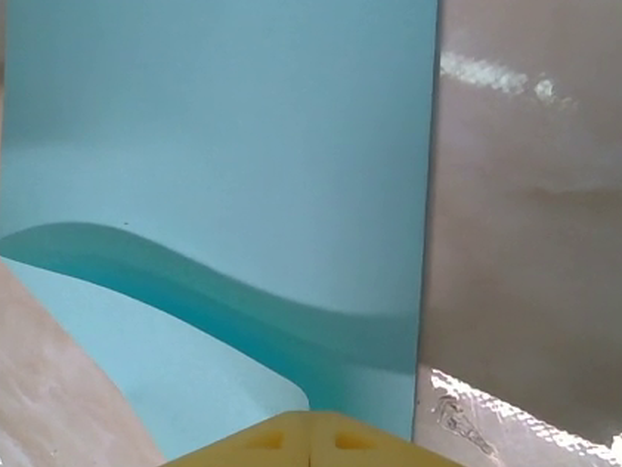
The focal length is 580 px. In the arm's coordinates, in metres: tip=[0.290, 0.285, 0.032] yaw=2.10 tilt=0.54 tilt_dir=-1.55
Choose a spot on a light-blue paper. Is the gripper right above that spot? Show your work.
Light-blue paper: pixel (222, 22)
Where the gripper would land: (368, 381)
Gap right in the image ≈ -0.030 m
Gap up in the image ≈ 0.069 m
Image right, in the arm's axes = (cos(yaw), sin(yaw)) = (cos(2.10), sin(2.10)) = (-0.505, 0.863)
Image up, in the arm's axes = (-sin(yaw), cos(yaw)) = (-0.863, -0.505)
Move = gap right × image right + gap up × image up = -0.030 × (-0.505, 0.863) + 0.069 × (-0.863, -0.505) = (-0.044, -0.061) m
Target = tip + move = (0.290, 0.285) + (-0.044, -0.061) = (0.246, 0.224) m
Distance to move = √((-0.044)² + (-0.061)²) = 0.075 m
Lined up (within 0.02 m)? 0.075 ≥ 0.02, so no
